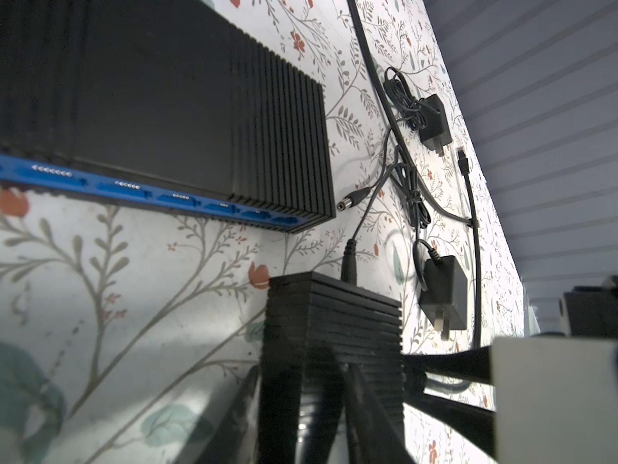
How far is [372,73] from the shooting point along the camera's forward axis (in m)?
0.250

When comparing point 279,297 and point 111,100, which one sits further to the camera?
point 279,297

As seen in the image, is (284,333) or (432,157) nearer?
(284,333)

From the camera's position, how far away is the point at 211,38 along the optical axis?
0.088 meters

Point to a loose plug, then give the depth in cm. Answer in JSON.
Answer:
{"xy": [352, 199], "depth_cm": 16.9}

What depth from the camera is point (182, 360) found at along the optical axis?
0.085 m

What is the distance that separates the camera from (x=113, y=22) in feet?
0.218

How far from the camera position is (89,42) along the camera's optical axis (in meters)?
0.061

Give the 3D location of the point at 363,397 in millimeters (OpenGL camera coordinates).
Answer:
(16, -46, -77)

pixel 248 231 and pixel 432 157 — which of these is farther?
pixel 432 157

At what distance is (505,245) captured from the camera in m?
0.584

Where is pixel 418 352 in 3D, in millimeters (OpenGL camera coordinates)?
(83, -87, -202)

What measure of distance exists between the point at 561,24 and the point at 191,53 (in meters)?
0.674

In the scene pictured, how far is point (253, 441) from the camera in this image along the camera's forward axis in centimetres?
7.6

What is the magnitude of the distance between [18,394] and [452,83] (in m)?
0.732

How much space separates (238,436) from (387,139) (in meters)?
0.235

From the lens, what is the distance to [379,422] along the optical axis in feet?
0.225

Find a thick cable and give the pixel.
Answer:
(474, 241)

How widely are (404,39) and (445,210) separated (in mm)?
235
